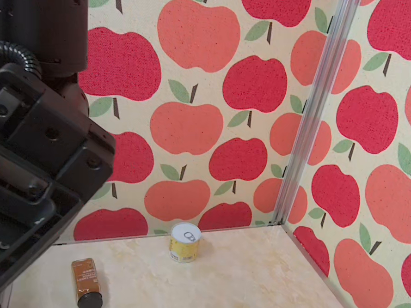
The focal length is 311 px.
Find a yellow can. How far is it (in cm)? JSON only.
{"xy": [185, 243], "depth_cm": 74.6}
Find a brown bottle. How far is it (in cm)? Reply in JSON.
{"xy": [86, 282], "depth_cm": 61.1}
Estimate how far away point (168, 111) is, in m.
0.747
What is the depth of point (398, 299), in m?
0.682
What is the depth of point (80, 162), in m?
0.164
